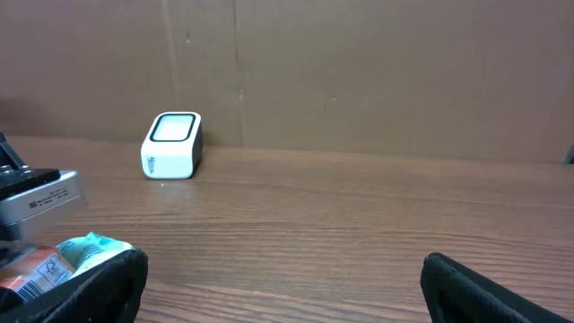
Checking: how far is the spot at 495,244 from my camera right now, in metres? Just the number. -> 0.360
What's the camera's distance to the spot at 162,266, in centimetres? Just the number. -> 33.2
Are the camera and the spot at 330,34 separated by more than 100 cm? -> No
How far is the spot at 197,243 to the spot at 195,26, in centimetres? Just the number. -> 41.6
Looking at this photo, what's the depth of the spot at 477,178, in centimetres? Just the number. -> 51.1
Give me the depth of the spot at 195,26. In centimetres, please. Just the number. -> 55.9
